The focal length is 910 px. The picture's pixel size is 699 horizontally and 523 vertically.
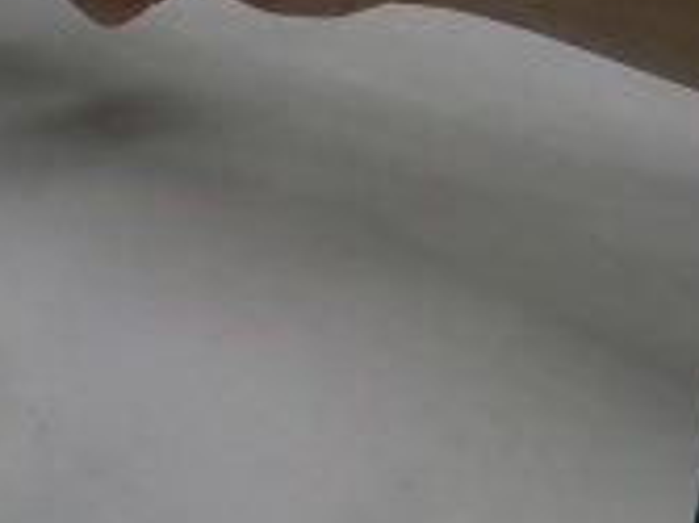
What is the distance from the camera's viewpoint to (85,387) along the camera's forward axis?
0.602ft

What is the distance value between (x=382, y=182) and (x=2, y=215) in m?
0.118

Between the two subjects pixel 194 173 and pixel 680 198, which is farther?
pixel 680 198

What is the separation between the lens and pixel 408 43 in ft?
1.205

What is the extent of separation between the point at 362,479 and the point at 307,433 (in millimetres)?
15

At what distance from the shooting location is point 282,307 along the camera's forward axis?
22.5 cm

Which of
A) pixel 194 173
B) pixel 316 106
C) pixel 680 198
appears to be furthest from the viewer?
pixel 680 198

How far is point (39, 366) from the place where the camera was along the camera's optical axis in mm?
184

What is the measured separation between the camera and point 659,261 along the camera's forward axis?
0.987ft

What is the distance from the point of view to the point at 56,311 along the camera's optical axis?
0.197 m

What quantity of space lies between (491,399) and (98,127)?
13.2 centimetres

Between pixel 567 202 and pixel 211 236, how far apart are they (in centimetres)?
12.7

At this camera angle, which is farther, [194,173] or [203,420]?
[194,173]

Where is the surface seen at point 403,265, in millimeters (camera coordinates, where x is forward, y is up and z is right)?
(255, -1, 14)

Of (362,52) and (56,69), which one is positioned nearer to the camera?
(56,69)

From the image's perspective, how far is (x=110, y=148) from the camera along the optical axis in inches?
9.92

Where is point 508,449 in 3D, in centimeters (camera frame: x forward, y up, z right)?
(21.4, -4.3, 3.5)

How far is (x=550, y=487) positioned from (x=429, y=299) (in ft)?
0.197

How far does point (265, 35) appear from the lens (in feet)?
1.105

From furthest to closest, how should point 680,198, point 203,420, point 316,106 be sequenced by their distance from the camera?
point 680,198 > point 316,106 > point 203,420

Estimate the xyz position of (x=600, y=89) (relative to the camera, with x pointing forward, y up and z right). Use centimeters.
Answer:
(38.9, 6.6, 9.6)

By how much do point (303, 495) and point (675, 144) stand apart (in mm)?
245

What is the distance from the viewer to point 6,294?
19.6cm
